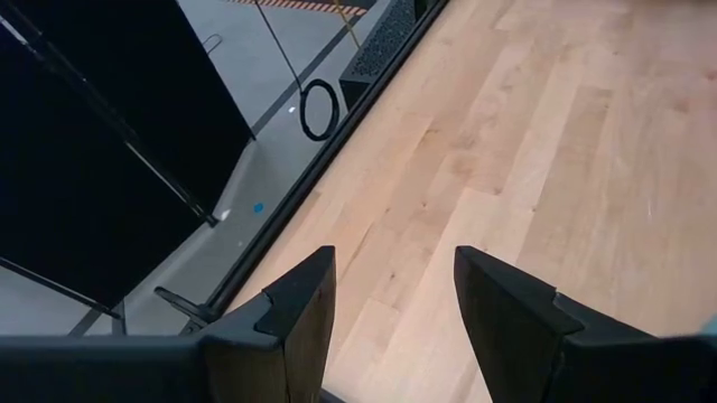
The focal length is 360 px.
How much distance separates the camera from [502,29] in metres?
0.689

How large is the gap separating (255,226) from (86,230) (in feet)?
2.011

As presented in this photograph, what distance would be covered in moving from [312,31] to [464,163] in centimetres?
234.2

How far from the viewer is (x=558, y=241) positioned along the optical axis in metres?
0.435

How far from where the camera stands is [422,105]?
24.12 inches

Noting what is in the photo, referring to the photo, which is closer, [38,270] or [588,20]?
[588,20]

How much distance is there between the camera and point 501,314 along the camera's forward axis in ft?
0.250

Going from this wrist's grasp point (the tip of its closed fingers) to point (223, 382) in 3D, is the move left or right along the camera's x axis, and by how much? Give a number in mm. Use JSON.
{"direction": "left", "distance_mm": 26}

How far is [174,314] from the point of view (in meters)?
1.452

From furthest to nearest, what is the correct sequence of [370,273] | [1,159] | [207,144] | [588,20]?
[207,144], [1,159], [588,20], [370,273]

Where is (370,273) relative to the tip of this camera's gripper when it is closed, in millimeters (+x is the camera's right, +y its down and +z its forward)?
(1, 68, 350)

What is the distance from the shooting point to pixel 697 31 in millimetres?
586

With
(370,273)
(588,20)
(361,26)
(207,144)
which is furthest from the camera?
(361,26)

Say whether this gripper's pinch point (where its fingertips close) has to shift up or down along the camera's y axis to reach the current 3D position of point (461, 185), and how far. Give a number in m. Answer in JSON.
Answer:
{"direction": "up", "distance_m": 0.047}

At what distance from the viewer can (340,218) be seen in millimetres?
516

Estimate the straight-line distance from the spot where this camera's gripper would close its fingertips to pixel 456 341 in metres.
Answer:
0.326

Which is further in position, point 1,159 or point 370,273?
point 1,159

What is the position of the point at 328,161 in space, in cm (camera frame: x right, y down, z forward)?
(-5.2, -6.9, 57.5)

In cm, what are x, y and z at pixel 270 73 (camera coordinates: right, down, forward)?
(-58.6, -85.0, 233.1)

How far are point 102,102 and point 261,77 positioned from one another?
129.9cm

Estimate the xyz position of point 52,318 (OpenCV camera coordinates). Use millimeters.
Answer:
(-1322, 484, 1535)

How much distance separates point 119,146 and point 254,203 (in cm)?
60.8

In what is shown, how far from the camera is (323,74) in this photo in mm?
2195

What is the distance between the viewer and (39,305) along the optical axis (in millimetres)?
1585

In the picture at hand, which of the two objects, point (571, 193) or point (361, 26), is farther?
point (361, 26)

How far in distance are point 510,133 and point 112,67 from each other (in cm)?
124.2

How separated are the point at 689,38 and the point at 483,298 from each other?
763mm
